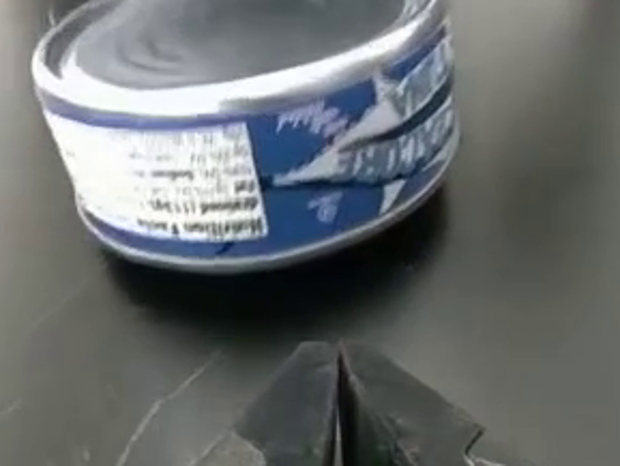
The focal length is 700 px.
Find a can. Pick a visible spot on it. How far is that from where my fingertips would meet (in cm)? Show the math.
Where the fingertips would meet: at (336, 370), depth ≈ 11.0 cm
Can: at (245, 95), depth ≈ 11.2 cm
Ahead = object depth - fingertip depth = 11.2 - 11.0 = 0.2 cm
Right of the fingertips ≈ -1.4 cm
Down from the fingertips ≈ -4.4 cm
Distance = √(ahead² + right² + down²) = √(0.2² + (-1.4)² + (-4.4)²) = 4.6 cm
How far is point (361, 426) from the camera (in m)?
0.09
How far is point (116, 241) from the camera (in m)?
0.14
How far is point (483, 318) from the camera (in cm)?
12.9
